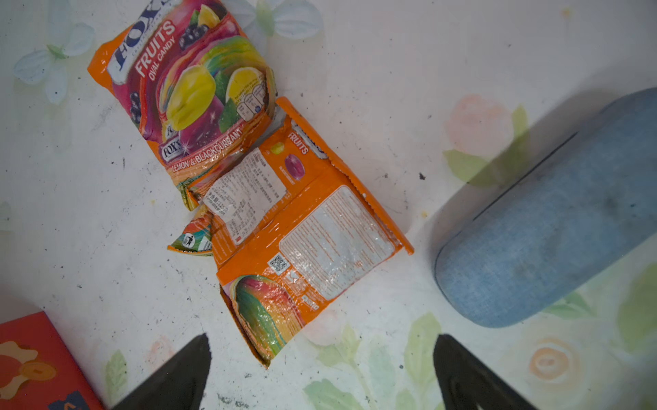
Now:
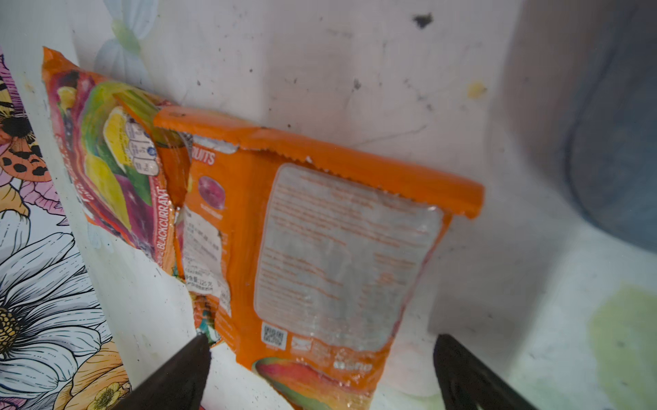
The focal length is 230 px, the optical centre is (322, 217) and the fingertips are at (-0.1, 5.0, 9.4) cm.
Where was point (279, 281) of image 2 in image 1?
[308, 236]
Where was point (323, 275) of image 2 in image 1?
[333, 245]
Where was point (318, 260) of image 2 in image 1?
[335, 237]
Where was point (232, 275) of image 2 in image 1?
[279, 217]
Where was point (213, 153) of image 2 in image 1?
[307, 148]
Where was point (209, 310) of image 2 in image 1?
[211, 226]
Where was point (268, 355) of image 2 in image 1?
[262, 274]
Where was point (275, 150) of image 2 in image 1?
[350, 179]
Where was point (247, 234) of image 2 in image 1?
[305, 202]
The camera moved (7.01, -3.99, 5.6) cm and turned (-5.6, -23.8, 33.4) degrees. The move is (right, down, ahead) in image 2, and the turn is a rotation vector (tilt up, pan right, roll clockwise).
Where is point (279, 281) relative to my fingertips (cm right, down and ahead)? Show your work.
In image 1: (308, 236)
Lens distortion: small
Without the rotation = (308, 236) rotated by (5.6, 23.8, -33.4) degrees = (409, 191)
Disparity in x = 409 - 279 = 130 px
Pixels from centre = 409 - 322 = 87 px
Depth = (focal length * move right - pixels from centre * move ahead) / disparity = (230 * 7.01 - 87 * 5.6) / 130 = (1612.3 - 487.2) / 130 = 1125.1 / 130 = 8.7 cm
Right of the camera = (x - centre x) * depth / focal length = (279 - 322) * 8.7 / 230 = -1.6 cm
Down from the camera = (y - centre y) * depth / focal length = (281 - 217) * 8.7 / 230 = 2.4 cm
Offset = (right, down, depth) - fingertips = (-1.6, 2.4, 8.7) - (-0.1, 5.0, 9.4) = (-1.5, -2.6, -0.7) cm
Would closing now pinch that exact spot? no
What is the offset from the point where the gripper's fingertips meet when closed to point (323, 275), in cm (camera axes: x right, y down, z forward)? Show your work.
In image 1: (333, 245)
Lens distortion: small
Without the rotation = (333, 245) rotated by (5.6, 23.8, -33.4) degrees = (440, 184)
Disparity in x = 440 - 323 = 117 px
Pixels from centre = 440 - 322 = 118 px
Depth = (focal length * move right - pixels from centre * move ahead) / disparity = (230 * 7.01 - 118 * 5.6) / 117 = (1612.3 - 660.8) / 117 = 951.5 / 117 = 8.1 cm
Right of the camera = (x - centre x) * depth / focal length = (323 - 322) * 8.1 / 230 = 0.0 cm
Down from the camera = (y - centre y) * depth / focal length = (275 - 217) * 8.1 / 230 = 2.0 cm
Offset = (right, down, depth) - fingertips = (0.0, 2.0, 8.1) - (-0.1, 5.0, 9.4) = (0.1, -3.0, -1.3) cm
Would closing now pinch that exact spot? no
